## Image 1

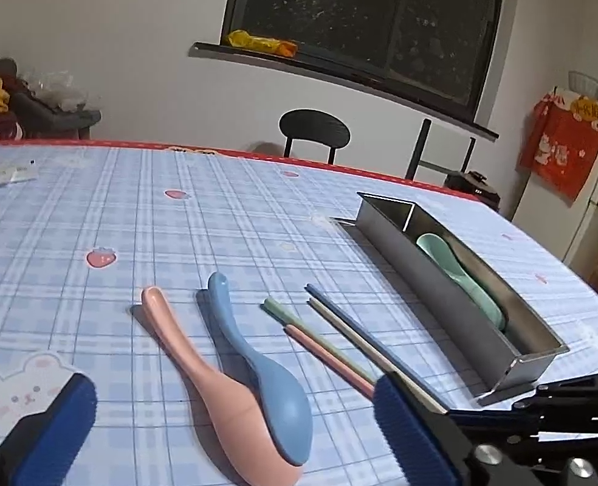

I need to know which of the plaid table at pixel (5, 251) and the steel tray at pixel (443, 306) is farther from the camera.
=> the steel tray
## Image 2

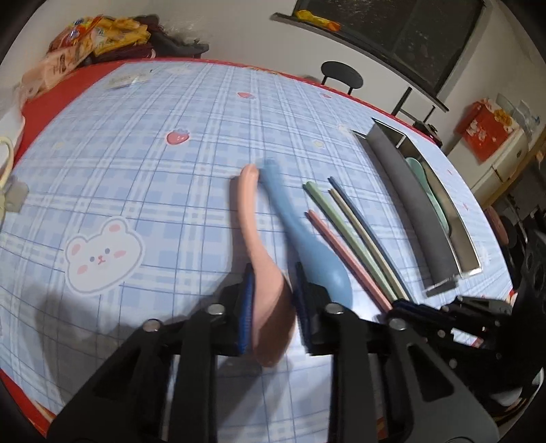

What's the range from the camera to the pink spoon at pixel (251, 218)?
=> 149 millimeters
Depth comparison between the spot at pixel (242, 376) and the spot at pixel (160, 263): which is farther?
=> the spot at pixel (160, 263)
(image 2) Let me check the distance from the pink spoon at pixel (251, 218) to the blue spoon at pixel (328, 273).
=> 65 millimeters
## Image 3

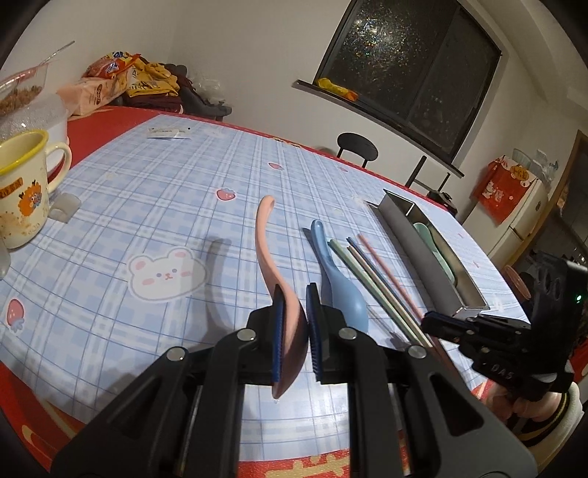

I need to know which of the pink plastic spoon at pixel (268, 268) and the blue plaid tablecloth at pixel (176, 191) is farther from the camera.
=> the blue plaid tablecloth
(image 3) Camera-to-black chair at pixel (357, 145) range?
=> 1150 millimeters
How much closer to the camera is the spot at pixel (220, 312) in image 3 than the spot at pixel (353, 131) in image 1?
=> 1357 millimeters
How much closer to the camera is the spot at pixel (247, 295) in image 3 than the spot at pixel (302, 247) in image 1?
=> 197 millimeters
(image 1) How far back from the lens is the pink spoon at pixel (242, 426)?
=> 156 millimeters
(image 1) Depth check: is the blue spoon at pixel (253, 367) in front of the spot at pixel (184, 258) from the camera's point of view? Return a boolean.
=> true
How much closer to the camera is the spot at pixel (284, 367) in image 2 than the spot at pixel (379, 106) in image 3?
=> 1174 millimeters
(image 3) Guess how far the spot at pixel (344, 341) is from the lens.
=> 74 millimeters
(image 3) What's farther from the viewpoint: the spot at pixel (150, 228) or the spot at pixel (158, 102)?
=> the spot at pixel (158, 102)
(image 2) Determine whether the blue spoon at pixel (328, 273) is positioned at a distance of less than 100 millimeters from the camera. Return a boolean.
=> false
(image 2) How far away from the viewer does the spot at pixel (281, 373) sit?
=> 100 millimeters
